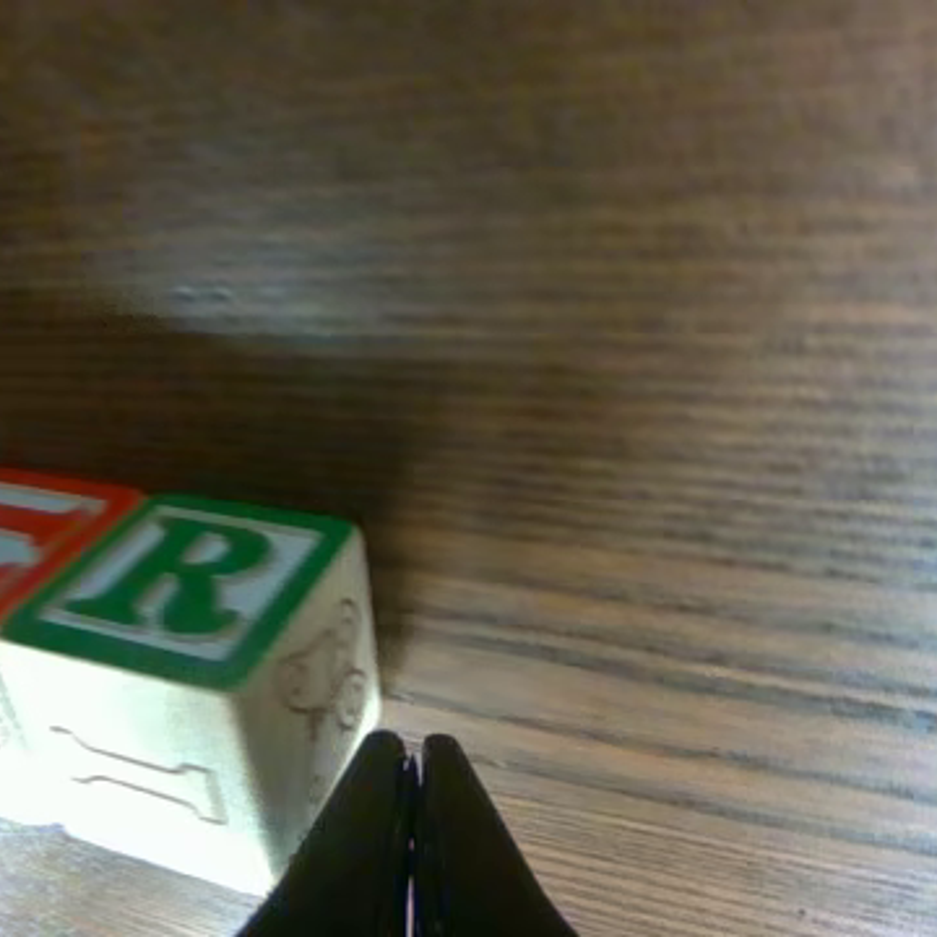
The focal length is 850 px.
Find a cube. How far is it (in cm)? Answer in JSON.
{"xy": [186, 659], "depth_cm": 8.1}
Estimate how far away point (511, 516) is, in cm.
9.2
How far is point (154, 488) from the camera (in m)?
0.110
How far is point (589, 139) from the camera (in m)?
0.071
